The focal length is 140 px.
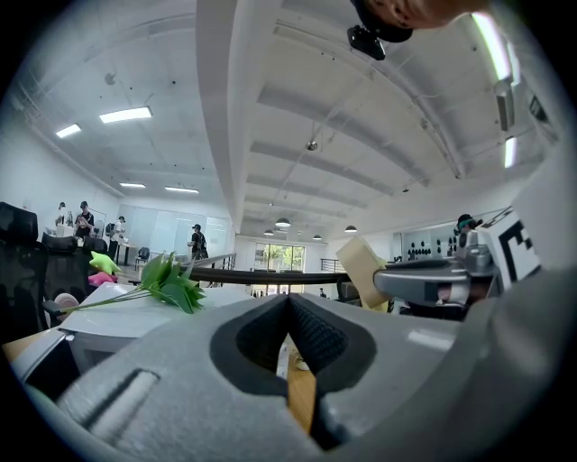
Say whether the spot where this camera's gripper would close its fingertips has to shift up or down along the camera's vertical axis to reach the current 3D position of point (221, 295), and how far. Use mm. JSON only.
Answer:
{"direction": "down", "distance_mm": 149}

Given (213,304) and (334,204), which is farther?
(334,204)

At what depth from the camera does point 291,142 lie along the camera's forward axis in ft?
9.423

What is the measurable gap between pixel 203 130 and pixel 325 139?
274.2 centimetres

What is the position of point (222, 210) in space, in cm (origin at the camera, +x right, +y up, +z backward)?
(-248.7, 64.7, -487.8)

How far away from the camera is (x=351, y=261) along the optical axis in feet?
0.554

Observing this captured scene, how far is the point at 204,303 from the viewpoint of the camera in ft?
0.884

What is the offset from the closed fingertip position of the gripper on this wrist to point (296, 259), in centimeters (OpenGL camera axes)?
(35.6, -130.6, -561.5)

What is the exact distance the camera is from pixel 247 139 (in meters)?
2.647

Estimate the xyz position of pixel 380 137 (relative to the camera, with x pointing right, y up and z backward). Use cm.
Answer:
(198.4, 193.8, -228.2)

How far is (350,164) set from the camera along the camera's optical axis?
134.17 inches

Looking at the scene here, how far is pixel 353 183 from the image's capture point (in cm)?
420.6

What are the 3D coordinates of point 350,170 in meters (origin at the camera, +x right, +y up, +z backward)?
(1.861, 1.714, -3.672)

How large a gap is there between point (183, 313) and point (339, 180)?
4692mm

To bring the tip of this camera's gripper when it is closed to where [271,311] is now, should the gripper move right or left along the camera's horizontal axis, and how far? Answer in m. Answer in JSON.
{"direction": "left", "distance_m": 0.019}

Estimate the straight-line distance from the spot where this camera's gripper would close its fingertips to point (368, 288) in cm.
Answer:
10.0

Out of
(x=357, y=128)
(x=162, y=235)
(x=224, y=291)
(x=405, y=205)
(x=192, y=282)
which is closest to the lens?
(x=192, y=282)

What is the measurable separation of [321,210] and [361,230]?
2.049 meters

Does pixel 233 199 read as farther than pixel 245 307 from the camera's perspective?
Yes

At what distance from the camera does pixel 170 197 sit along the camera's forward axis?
13.620 ft

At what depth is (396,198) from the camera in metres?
4.632

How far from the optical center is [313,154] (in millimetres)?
3238

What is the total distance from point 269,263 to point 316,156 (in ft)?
14.148

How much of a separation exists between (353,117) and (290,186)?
9.593 ft

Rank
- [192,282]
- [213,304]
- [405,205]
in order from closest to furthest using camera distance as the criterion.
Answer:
1. [192,282]
2. [213,304]
3. [405,205]

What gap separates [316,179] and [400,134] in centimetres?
263.1

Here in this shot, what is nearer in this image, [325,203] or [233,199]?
[233,199]
